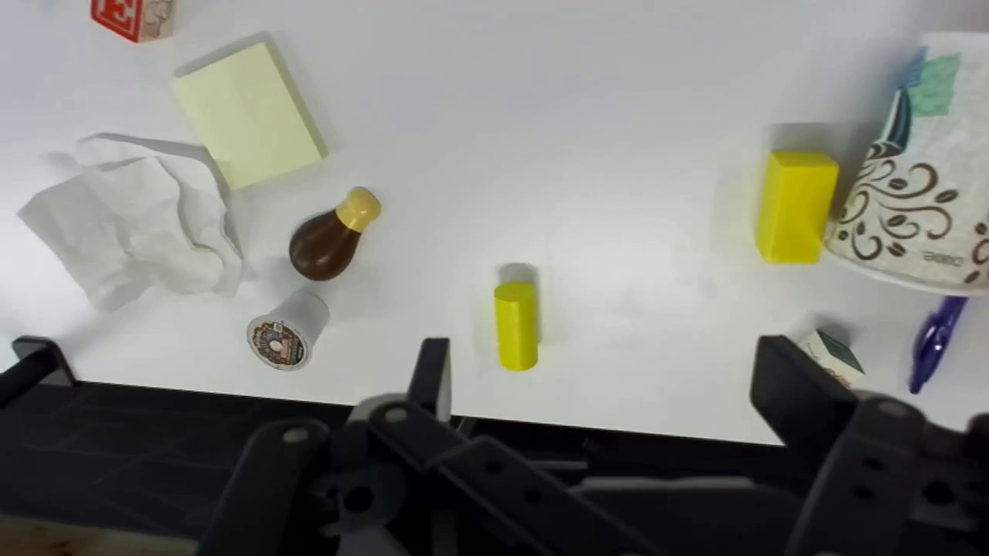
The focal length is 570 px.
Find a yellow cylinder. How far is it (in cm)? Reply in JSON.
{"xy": [515, 327], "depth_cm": 39.0}
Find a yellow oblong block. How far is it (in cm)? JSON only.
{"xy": [793, 213], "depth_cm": 32.4}
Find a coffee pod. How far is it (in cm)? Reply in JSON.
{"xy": [298, 327], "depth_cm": 40.1}
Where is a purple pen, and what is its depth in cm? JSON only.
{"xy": [935, 339], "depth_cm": 37.1}
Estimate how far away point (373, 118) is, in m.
0.361
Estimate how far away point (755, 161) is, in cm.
33.8
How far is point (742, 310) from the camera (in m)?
0.395
